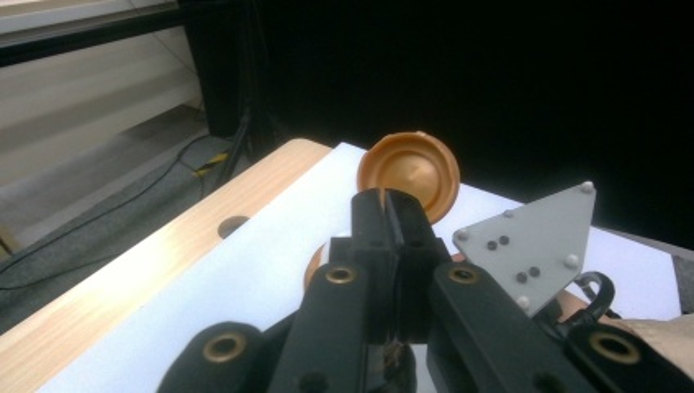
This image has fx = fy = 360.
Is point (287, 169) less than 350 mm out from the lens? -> No
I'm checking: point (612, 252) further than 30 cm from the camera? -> Yes
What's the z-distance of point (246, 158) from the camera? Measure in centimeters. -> That's 159.1 cm.
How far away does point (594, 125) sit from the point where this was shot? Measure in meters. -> It's roughly 0.742 m from the lens.
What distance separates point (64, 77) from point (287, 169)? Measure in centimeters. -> I'd say 109.8 cm.
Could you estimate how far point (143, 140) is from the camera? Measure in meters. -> The camera is 1.802 m from point (143, 140).
